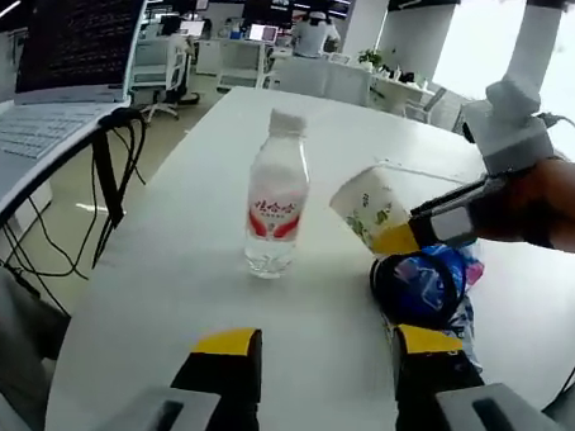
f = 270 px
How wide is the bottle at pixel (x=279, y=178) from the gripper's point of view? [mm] Around 50 mm.
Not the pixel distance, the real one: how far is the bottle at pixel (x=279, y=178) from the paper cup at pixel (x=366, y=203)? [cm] Around 8.7 cm.
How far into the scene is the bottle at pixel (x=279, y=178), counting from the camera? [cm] Around 21.1 cm.
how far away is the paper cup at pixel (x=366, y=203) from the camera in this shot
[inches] Around 9.9 in.
